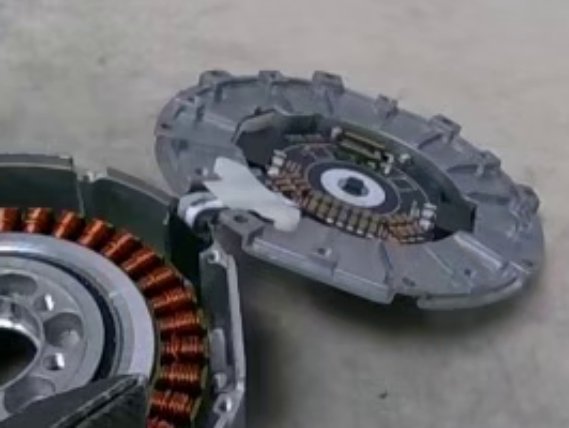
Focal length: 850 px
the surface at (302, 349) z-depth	0.170m
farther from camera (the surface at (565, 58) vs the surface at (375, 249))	the surface at (565, 58)
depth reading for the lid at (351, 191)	0.185m
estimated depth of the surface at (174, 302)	0.150m
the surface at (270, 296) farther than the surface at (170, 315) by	0.031m
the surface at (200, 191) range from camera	0.162m
